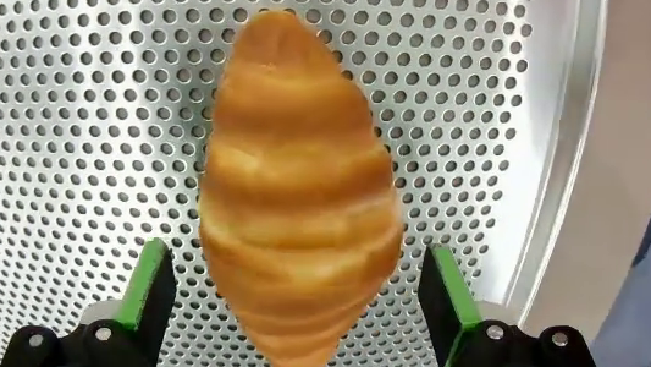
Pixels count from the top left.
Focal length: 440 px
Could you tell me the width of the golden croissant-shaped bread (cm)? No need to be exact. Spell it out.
Six centimetres.
